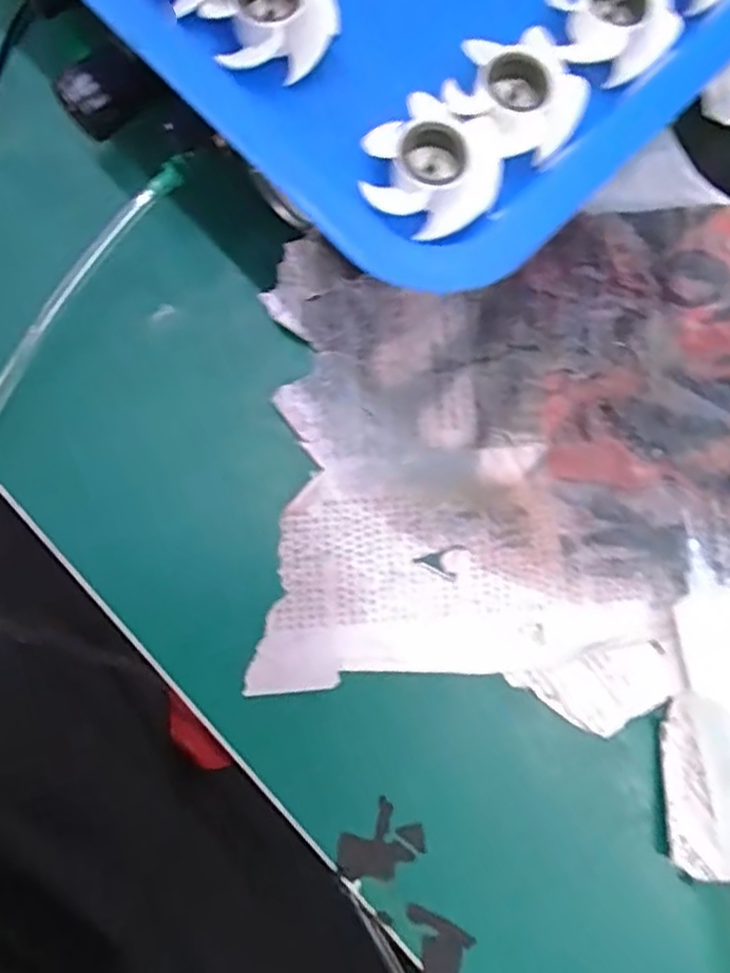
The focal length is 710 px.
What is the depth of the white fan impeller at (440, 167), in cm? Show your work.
Opposite edges: (429, 94), (429, 242)
Physical span ≈ 4.8 cm
Span in the image = 242 − 94 = 148 px
Depth = focal length × physical span / span in the image = 710 × 4.8 / 148 = 23.0 cm
